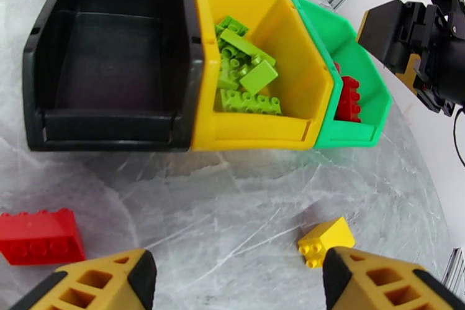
Question: Along the viewing direction, how far away is the red lego near (x=41, y=236)?
A: 10 centimetres B: 6 centimetres
Answer: A

Question: Is the gripper's aim off the red lego near (x=41, y=236) by no more than 5 centimetres?
A: No B: Yes
Answer: A

Question: Is the yellow lego near (x=324, y=240) positioned to the left or right of the gripper in this frame?
A: left B: right
Answer: B

Question: Given the gripper's current pointing direction, how far ahead of the fingertips is the yellow lego near (x=324, y=240)?
A: 4 centimetres B: 3 centimetres C: 8 centimetres D: 2 centimetres
Answer: C

